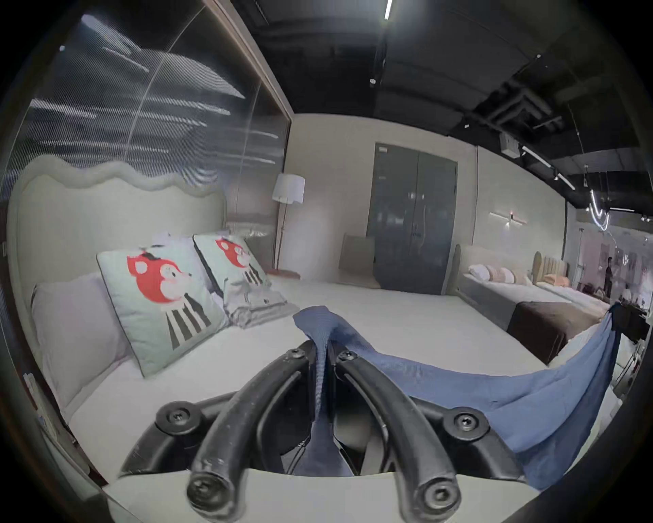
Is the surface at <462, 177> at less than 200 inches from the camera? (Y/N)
Y
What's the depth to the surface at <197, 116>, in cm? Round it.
87 centimetres
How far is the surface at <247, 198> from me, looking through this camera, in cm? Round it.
189 centimetres
